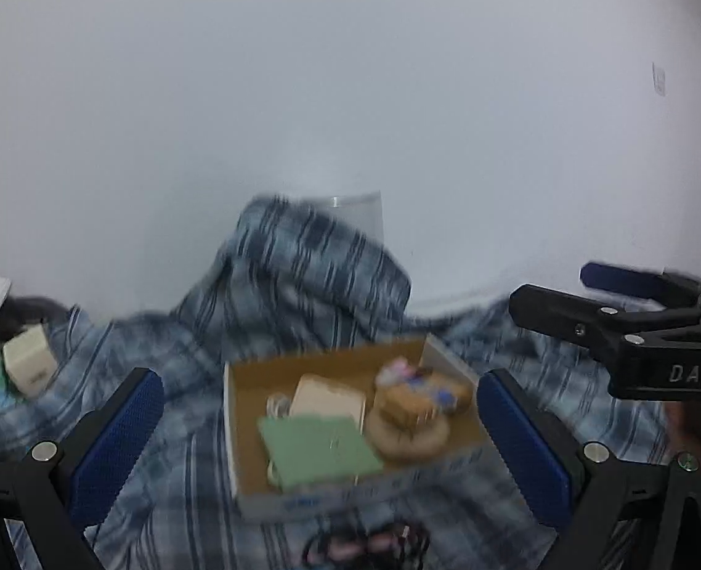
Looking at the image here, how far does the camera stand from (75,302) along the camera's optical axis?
0.46 meters

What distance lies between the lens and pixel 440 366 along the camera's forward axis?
0.42m

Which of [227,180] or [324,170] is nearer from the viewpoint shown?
[227,180]

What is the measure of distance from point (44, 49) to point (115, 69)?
13.1cm

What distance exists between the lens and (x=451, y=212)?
622 millimetres

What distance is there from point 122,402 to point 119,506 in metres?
0.25

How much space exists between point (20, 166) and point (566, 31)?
103.3cm

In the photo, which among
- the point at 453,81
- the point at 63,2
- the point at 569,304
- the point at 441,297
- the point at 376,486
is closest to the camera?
the point at 569,304

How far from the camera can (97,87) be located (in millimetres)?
375

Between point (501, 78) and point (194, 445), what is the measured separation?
71.0 cm

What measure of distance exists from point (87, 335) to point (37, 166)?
0.867 feet

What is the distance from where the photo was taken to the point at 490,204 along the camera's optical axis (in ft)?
2.12

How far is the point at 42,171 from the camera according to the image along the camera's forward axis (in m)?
0.38

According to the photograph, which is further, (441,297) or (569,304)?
(441,297)

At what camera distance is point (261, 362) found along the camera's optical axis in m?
0.39

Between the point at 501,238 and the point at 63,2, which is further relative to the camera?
the point at 501,238

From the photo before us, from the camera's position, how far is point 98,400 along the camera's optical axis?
0.29 m

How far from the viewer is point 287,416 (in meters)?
0.31

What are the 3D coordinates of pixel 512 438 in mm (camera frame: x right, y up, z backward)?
(43, -40, -87)

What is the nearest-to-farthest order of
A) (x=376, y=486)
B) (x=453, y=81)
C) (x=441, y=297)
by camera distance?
(x=376, y=486), (x=453, y=81), (x=441, y=297)

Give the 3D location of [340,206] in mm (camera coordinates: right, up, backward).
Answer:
(-11, 87, -415)

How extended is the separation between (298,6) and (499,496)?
2.047 feet

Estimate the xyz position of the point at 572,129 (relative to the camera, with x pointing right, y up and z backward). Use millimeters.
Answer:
(483, 320, -661)
